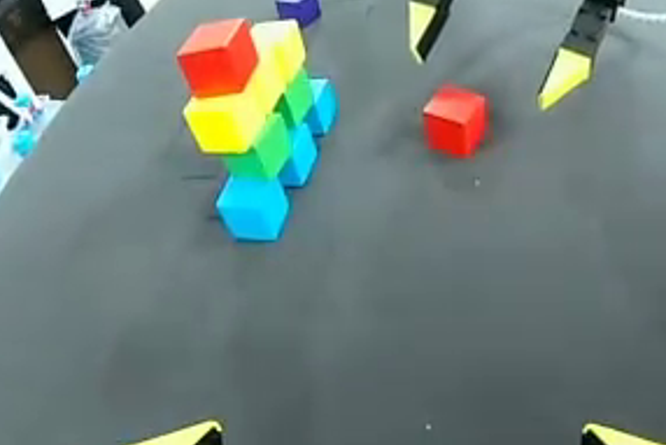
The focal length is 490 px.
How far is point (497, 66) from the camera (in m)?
0.37
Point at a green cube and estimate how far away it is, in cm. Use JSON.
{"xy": [266, 159], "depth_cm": 26.9}
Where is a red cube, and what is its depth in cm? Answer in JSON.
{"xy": [457, 112], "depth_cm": 29.7}
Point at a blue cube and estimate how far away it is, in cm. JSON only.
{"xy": [250, 206], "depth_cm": 27.1}
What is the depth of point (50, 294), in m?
0.29
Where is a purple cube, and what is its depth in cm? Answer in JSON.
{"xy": [301, 3], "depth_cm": 42.9}
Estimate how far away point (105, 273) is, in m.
0.29
